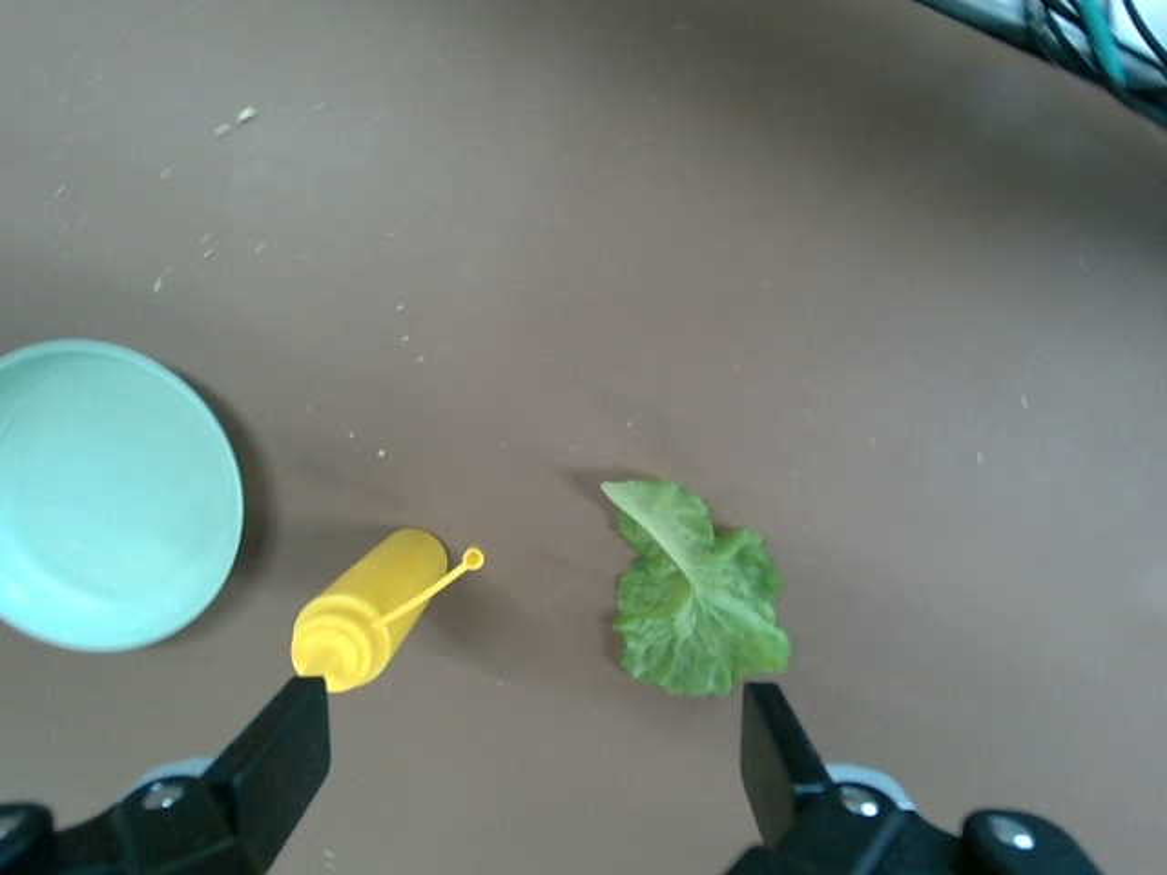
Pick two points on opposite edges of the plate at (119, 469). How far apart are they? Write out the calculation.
Actual size ~ 19.6 cm
Edge pixels: (122, 347), (122, 649)
Size in pixels = 649 - 347 = 302 px
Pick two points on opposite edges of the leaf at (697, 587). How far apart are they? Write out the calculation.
Actual size ~ 13.8 cm
Edge pixels: (689, 492), (707, 694)
Size in pixels = sqrt((707 - 689)**2 + (694 - 492)**2) = 203 px
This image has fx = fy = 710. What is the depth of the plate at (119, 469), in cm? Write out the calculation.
Distance = focal length * actual size / size in pixels = 710 * 19.6 / 302 = 46.1 cm
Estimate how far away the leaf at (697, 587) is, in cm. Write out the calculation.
Distance = focal length * actual size / size in pixels = 710 * 13.8 / 203 = 48.3 cm
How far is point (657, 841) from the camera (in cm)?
49.9
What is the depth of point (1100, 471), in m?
0.464
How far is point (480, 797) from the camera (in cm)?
49.5
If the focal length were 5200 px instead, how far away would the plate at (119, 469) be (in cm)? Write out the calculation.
Distance = focal length * actual size / size in pixels = 5200 * 19.6 / 302 = 337.5 cm
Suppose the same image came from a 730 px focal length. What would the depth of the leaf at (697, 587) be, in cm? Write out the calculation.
Distance = focal length * actual size / size in pixels = 730 * 13.8 / 203 = 49.6 cm
